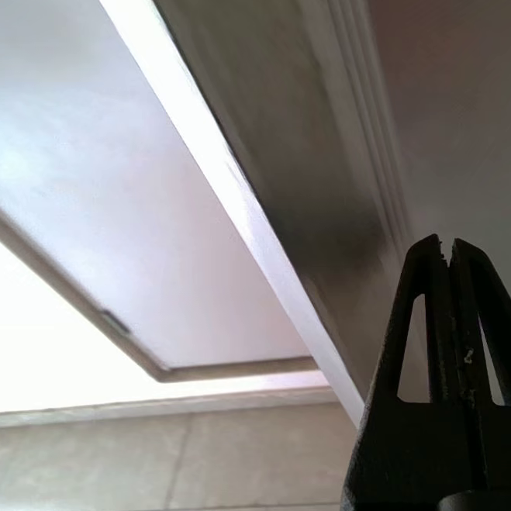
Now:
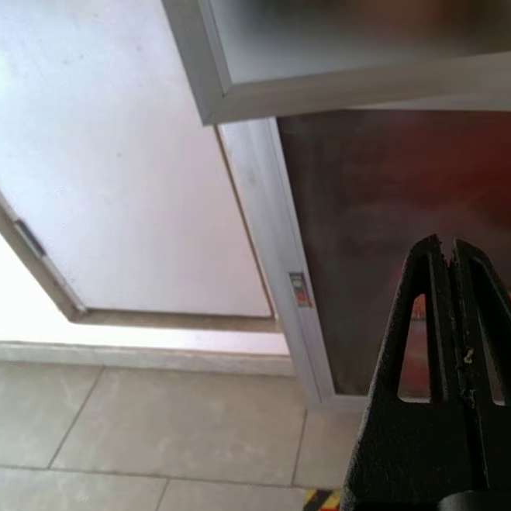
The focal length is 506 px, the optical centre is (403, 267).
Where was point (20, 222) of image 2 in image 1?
[106, 311]
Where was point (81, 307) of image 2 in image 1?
[165, 368]
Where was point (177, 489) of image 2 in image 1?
out of view
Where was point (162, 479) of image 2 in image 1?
[261, 508]
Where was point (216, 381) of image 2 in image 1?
[291, 413]
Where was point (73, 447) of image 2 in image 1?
[182, 488]
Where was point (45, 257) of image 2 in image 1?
[129, 334]
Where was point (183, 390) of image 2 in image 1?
[264, 425]
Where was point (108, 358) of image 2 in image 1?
[194, 406]
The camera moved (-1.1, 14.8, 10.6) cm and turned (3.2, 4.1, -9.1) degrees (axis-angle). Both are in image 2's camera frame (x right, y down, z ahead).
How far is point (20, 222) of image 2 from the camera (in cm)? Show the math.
In image 1: (106, 311)
Lens distortion: small
Without the rotation = (106, 311) rotated by (-3.2, -4.1, 9.1) degrees = (48, 289)
Shift in y = 289 − 222 = 67 px
Pixels from centre = 289 − 267 = 22 px
Depth = (focal length × move down − pixels from centre × move ahead) ÷ shift = (506 × 14.8 − 22 × 10.6) ÷ 67 = (7488.8 − 233.2) ÷ 67 = 7255.6 ÷ 67 = 108.3 cm
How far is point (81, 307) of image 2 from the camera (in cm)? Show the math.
In image 1: (165, 368)
Lens distortion: small
Without the rotation = (165, 368) rotated by (-3.2, -4.1, 9.1) degrees = (100, 358)
Shift in y = 358 − 307 = 51 px
Pixels from centre = 358 − 267 = 91 px
Depth = (focal length × move down − pixels from centre × move ahead) ÷ shift = (506 × 14.8 − 91 × 10.6) ÷ 51 = (7488.8 − 964.6) ÷ 51 = 6524.2 ÷ 51 = 127.9 cm
